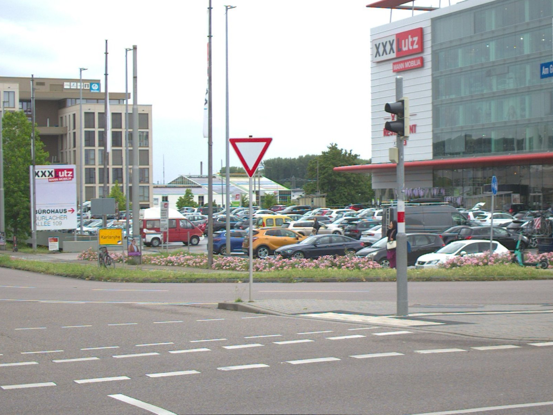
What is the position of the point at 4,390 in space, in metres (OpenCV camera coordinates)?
(-2.57, 1.71, 11.16)

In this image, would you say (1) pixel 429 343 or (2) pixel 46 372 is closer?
(2) pixel 46 372

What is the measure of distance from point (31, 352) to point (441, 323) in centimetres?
566

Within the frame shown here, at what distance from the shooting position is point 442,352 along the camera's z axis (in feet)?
42.4

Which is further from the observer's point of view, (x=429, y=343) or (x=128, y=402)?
(x=429, y=343)

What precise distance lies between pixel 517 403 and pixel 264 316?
10.4 m

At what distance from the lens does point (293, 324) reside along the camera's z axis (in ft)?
57.8

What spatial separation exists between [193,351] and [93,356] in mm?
1190

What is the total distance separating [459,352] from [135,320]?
27.0ft

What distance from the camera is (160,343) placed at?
15.2 m

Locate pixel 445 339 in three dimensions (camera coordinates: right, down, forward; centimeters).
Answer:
(199, 154, 1395)

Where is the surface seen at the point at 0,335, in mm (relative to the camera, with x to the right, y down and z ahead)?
(-4034, 1869, 17300)

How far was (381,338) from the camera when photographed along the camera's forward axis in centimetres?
1450

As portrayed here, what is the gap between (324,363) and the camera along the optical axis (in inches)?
481

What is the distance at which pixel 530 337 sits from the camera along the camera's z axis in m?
14.0

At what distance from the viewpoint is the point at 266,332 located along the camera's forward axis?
16.4 m

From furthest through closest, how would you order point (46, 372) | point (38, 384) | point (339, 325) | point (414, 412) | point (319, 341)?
point (339, 325), point (319, 341), point (46, 372), point (38, 384), point (414, 412)

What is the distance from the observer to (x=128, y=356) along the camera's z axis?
13.8 metres

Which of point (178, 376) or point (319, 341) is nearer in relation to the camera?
point (178, 376)

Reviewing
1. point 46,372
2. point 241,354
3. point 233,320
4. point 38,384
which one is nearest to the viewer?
point 38,384

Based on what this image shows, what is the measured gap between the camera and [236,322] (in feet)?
60.6

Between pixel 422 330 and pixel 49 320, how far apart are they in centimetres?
778

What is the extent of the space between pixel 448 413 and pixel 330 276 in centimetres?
2459
